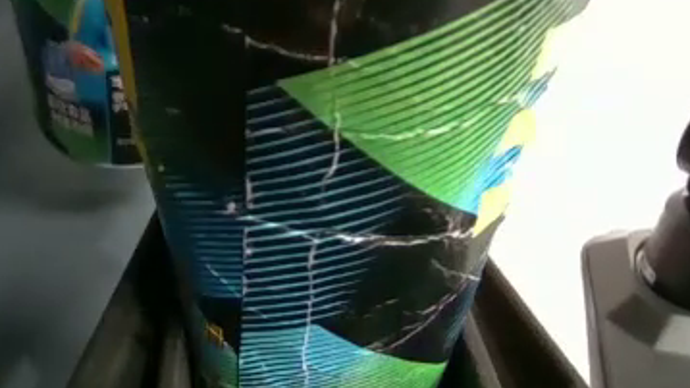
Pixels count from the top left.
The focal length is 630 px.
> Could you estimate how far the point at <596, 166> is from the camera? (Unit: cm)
57.2 centimetres.
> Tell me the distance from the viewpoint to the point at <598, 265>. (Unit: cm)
49.4 centimetres.
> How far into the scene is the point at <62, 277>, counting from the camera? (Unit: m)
0.213 metres.
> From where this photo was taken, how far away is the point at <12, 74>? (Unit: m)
0.301 metres.
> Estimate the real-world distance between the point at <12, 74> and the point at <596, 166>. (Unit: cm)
46.5 centimetres.
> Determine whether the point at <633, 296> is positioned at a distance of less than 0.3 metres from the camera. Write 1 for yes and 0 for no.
0
